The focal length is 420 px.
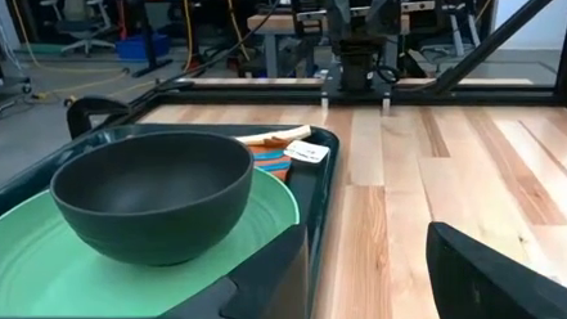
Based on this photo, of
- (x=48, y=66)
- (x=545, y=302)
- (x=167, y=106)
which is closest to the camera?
(x=545, y=302)

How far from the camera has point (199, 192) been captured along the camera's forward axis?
391mm

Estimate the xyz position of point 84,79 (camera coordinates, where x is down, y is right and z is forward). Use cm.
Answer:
(-77.8, -191.8, 430.2)

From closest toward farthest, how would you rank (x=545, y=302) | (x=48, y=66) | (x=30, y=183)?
(x=545, y=302), (x=30, y=183), (x=48, y=66)

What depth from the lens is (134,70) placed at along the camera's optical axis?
4.544 metres

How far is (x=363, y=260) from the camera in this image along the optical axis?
34.9 cm

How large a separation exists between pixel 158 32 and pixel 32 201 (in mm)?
4795

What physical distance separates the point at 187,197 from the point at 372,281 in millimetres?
181

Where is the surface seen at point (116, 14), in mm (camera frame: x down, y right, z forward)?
(-1719, -1966, 5239)

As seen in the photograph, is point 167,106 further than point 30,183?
Yes

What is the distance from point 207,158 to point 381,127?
31.7cm

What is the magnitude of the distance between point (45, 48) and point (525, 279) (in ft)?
19.600

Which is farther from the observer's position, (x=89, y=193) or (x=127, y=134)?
(x=127, y=134)

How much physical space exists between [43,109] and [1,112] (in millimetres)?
282

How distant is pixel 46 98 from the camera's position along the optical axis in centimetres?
376.9

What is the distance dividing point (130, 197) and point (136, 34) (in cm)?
517.3

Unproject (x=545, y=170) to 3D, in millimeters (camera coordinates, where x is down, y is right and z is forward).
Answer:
(13, 316, 467)

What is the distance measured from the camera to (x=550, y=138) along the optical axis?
55.1 centimetres

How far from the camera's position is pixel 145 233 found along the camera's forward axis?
28.2 centimetres

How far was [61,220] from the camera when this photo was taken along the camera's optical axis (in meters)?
0.406

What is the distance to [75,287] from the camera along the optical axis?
33.8cm

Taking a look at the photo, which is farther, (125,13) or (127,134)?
(125,13)

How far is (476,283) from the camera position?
73 millimetres
